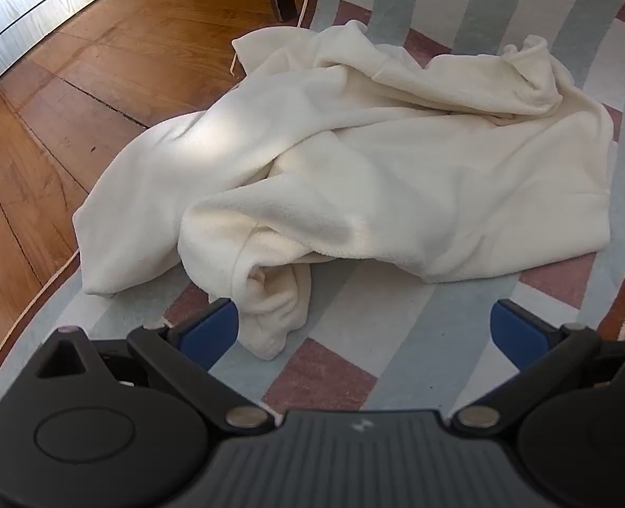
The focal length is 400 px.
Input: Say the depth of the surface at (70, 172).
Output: 53.7 centimeters
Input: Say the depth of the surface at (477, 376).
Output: 29.8 centimeters
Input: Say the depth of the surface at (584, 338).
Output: 7.9 centimeters
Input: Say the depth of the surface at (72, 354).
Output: 8.7 centimeters
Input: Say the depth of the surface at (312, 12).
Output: 54.8 centimeters
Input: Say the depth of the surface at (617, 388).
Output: 5.7 centimeters
